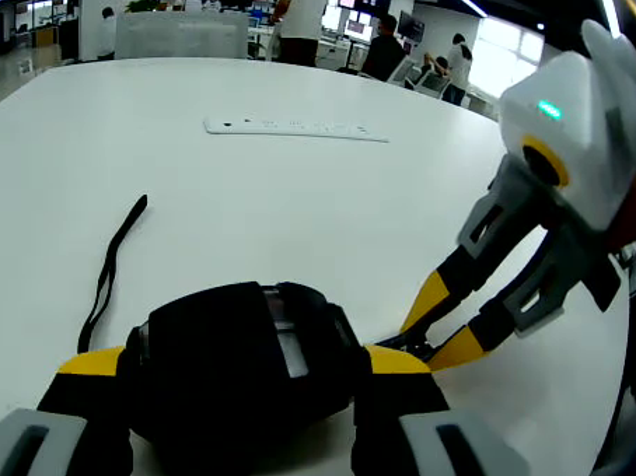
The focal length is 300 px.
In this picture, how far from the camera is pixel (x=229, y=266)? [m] Estimated at 0.19 metres.
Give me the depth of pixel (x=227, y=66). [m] 0.69 metres.
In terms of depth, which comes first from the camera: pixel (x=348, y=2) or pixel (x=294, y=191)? I'd say pixel (x=294, y=191).
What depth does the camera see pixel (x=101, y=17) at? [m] The depth is 2.96 metres.
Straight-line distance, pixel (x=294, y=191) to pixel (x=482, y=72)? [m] Approximately 6.74 metres.
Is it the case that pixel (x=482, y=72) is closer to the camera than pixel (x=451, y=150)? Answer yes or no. no
